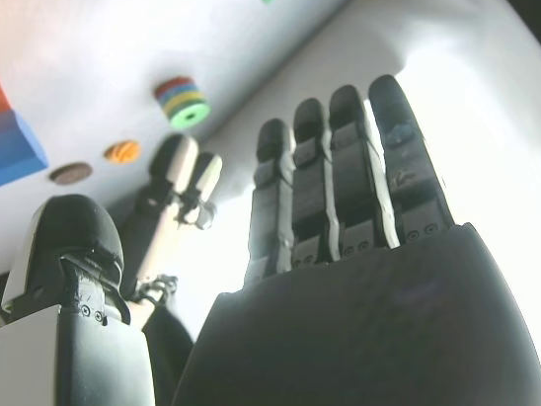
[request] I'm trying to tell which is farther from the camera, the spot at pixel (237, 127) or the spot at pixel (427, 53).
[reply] spot at pixel (237, 127)
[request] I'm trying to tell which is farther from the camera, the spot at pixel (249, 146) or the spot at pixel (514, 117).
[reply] spot at pixel (249, 146)
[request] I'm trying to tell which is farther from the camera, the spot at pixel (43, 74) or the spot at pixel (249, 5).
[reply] spot at pixel (249, 5)
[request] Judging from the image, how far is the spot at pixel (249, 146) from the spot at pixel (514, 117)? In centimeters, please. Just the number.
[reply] 32.9
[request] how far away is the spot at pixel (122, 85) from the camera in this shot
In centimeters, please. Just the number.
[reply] 31.4
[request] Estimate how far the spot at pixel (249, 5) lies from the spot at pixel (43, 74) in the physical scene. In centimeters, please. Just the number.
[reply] 17.4
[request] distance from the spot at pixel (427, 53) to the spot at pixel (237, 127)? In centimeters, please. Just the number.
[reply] 27.7
